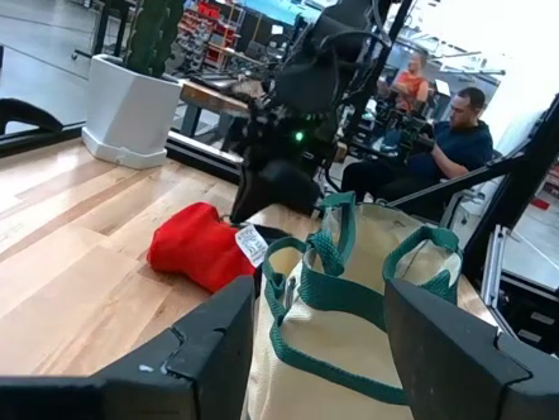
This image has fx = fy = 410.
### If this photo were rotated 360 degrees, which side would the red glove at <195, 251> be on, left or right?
Left.

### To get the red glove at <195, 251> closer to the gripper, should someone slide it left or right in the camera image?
Right.

